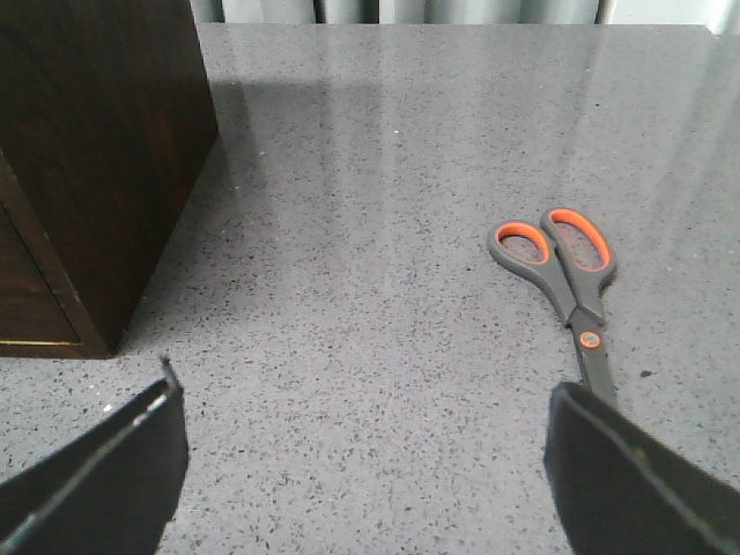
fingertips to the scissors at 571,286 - 0.27 m.
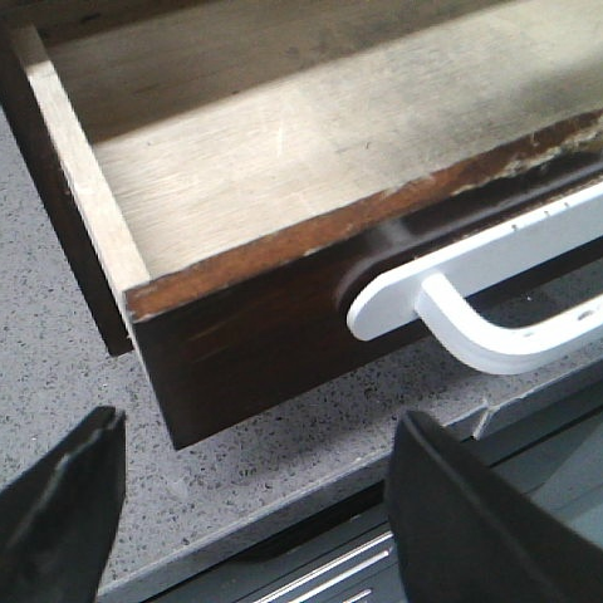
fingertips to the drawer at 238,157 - 0.18 m.
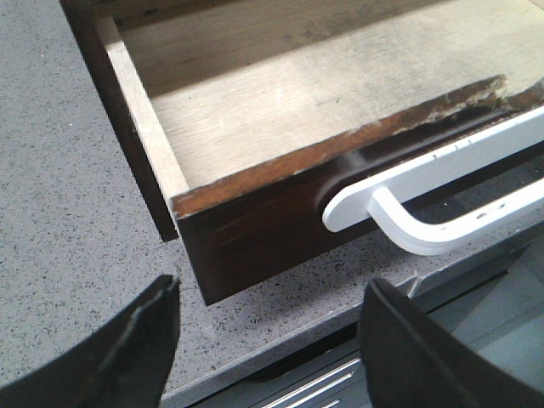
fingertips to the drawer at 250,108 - 0.18 m.
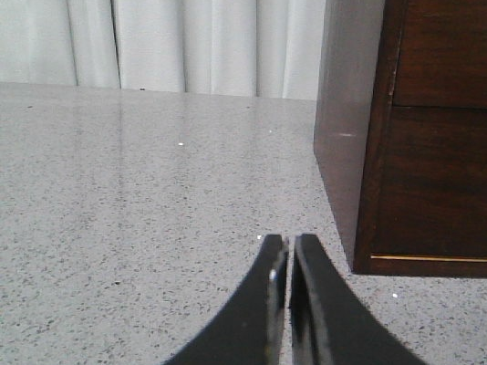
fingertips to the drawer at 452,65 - 0.19 m.
